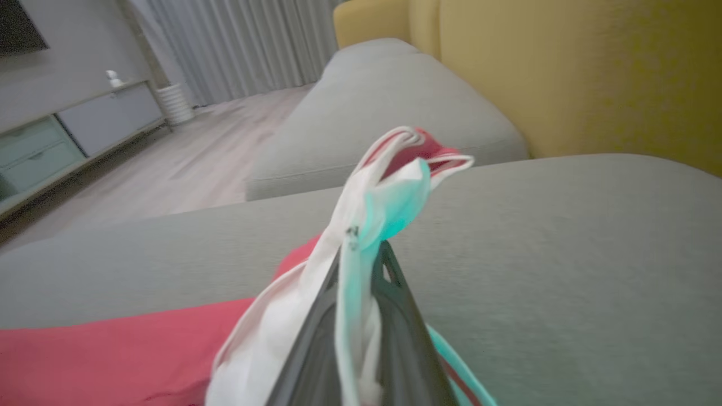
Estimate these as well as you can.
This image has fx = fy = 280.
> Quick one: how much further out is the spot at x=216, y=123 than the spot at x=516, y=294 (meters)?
2.422
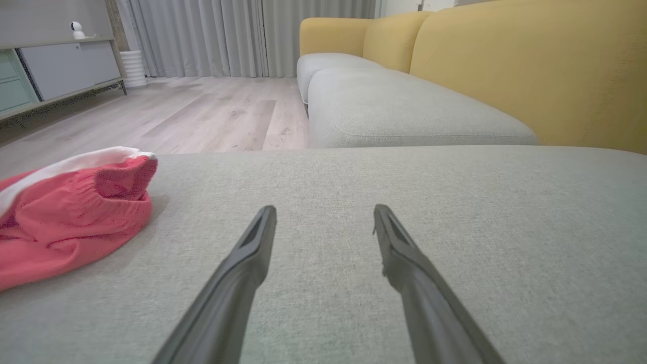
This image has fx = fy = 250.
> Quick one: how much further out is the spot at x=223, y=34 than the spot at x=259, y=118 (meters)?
1.282
